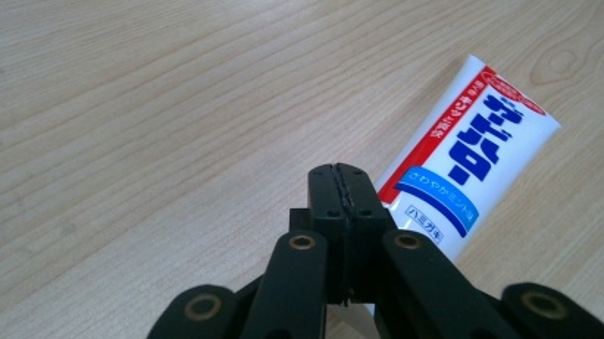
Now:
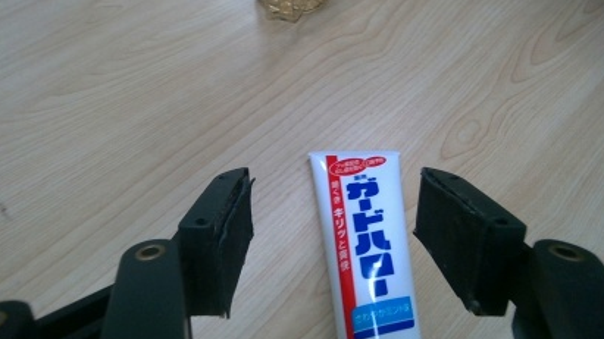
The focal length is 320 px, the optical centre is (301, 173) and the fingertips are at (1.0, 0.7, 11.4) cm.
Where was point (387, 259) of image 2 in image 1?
[485, 166]
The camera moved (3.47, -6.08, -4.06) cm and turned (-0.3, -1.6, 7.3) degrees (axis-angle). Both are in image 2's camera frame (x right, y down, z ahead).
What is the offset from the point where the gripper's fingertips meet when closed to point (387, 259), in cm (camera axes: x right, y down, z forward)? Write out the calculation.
In image 1: (485, 166)
Lens distortion: small
Corrected for the turn = (485, 166) rotated by (0.3, 1.6, -7.3) degrees = (495, 140)
Shift in y = 140 − 259 = -119 px
Pixels from centre = 140 − 173 = -33 px
Depth = (focal length × move down − pixels from centre × move ahead) / shift = (320 × (-6.08) − (-33) × (-4.06)) / (-119) = (-1945.6 − 133.98) / (-119) = -2079.58 / (-119) = 17.5 cm
Right of the camera = (x − centre x) × depth / focal length = (387 − 301) × 17.5 / 320 = 4.7 cm
Down from the camera = (y − centre y) × depth / focal length = (259 − 173) × 17.5 / 320 = 4.7 cm
From the fingertips = (right, down, depth) − fingertips = (4.7, 4.7, 17.5) − (1.0, 0.7, 11.4) = (3.7, 4.0, 6.1) cm
Would closing now pinch that exact spot? no
